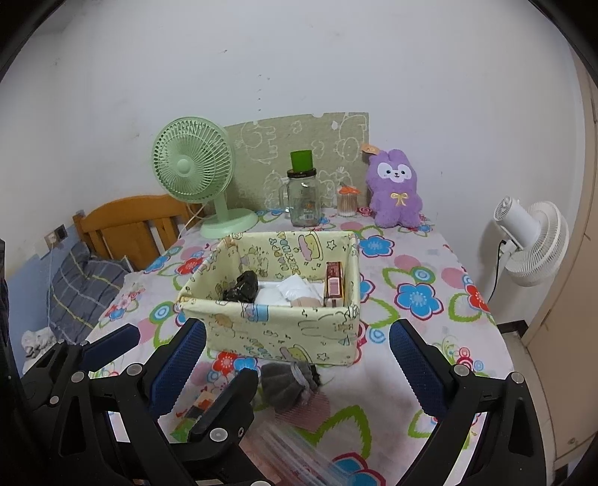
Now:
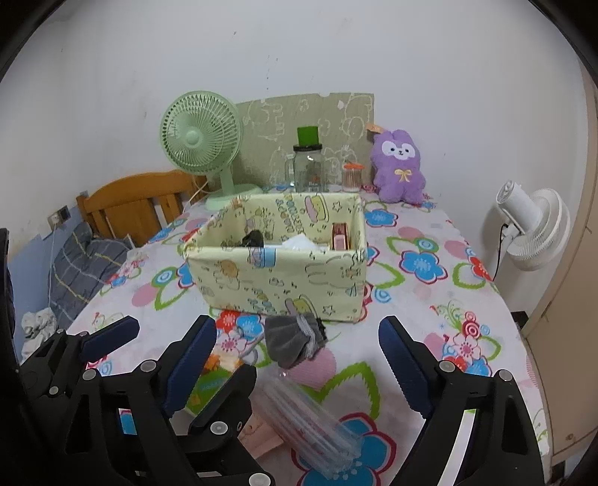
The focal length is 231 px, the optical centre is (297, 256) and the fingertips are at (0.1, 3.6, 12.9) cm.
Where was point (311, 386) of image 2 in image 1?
[306, 429]
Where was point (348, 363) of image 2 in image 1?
[341, 407]
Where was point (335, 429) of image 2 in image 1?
[328, 469]
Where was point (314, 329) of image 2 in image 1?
[308, 379]
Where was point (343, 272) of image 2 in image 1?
[336, 327]
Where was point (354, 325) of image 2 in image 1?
[348, 368]
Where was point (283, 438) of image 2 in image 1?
[280, 477]
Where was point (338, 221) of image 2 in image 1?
[332, 260]
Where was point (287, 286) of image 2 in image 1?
[282, 337]
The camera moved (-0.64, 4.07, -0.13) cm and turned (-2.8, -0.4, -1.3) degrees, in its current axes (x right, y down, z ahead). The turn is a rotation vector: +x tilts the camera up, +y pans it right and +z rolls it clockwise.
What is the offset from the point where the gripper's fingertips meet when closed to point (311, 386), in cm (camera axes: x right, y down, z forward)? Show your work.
Same point in image 1: (306, 429)
Lens distortion: too large to triangulate
Estimated depth: about 19.1 cm
Right of the camera: about 1.3 cm
Down from the camera: about 12.2 cm
Offset = (right, down, depth) - fingertips = (1.3, 12.2, 19.1) - (0.1, 3.6, 12.9) = (1.2, 8.6, 6.2) cm
Between the fingers? no
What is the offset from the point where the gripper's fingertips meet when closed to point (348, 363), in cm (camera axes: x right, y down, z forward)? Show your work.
Same point in image 1: (341, 407)
Lens distortion: too large to triangulate
Estimated depth: about 20.7 cm
Right of the camera: about 5.0 cm
Down from the camera: about 10.6 cm
Offset = (right, down, depth) - fingertips = (5.0, 10.6, 20.7) - (0.1, 3.6, 12.9) = (4.9, 7.0, 7.8) cm
Between the fingers? no
